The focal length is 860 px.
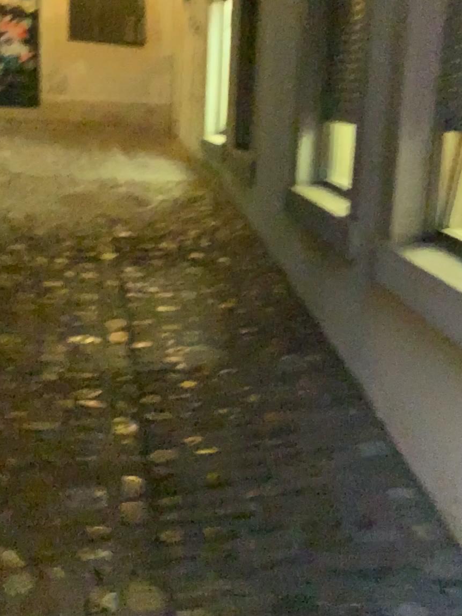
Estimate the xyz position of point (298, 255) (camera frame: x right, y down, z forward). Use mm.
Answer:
(297, -232, 3740)

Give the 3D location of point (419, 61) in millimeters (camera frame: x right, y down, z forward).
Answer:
(565, -737, 2505)

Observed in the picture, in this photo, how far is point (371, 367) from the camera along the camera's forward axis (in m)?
2.71

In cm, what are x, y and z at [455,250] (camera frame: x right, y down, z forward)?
(67, -17, 253)

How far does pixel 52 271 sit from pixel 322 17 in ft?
5.86

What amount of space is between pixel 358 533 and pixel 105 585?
0.64 metres

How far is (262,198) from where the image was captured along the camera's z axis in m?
4.61

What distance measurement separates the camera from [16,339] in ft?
10.9

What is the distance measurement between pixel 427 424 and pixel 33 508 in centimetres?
104

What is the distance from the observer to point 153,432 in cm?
270

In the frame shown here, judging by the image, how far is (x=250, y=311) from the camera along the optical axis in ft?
12.4

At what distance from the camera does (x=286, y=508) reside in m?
2.29

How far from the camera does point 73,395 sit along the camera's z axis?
114 inches

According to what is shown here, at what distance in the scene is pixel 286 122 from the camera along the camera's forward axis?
411 centimetres

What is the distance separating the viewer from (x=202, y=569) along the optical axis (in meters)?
2.05
